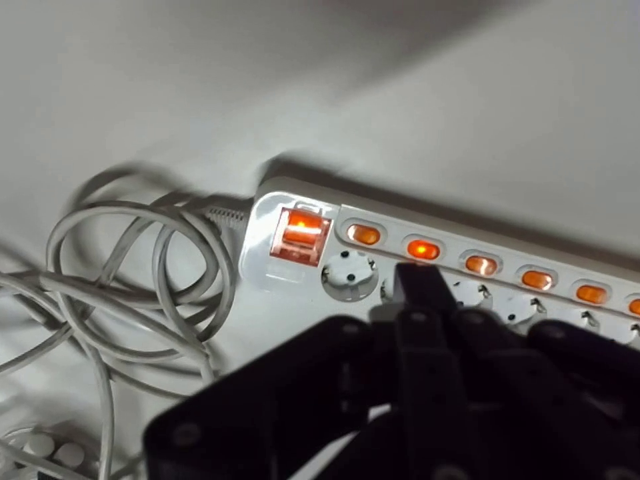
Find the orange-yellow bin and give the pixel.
I can't see the orange-yellow bin here.
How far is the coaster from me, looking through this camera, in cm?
I can't tell, because I don't see any coaster.
